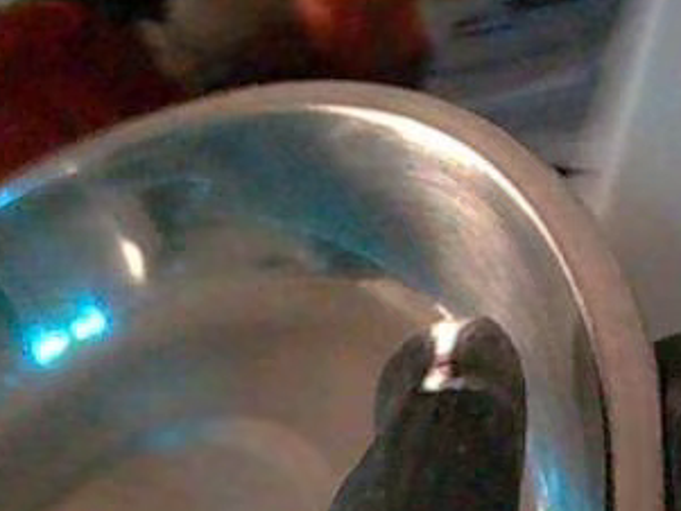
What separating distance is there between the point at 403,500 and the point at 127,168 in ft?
0.412

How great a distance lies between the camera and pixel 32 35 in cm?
103.6

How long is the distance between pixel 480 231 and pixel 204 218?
0.218ft

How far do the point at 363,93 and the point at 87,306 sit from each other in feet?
0.260

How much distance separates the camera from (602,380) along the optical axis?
0.085m

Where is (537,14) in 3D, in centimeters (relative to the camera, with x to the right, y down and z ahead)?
(21.9, -26.6, 100.7)

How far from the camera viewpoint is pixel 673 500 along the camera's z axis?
7.1 centimetres

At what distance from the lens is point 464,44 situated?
3.397 ft

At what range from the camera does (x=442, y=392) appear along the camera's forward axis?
78 mm

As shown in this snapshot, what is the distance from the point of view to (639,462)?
0.076 metres

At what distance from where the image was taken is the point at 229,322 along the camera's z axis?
7.03 inches

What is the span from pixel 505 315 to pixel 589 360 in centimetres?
3.9

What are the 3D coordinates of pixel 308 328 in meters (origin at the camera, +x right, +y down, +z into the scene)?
(-0.005, 0.013, 0.168)

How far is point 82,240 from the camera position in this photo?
0.189 meters

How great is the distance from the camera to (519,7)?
1.023 m

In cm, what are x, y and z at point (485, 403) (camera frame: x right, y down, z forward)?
(1.2, 1.3, 7.6)
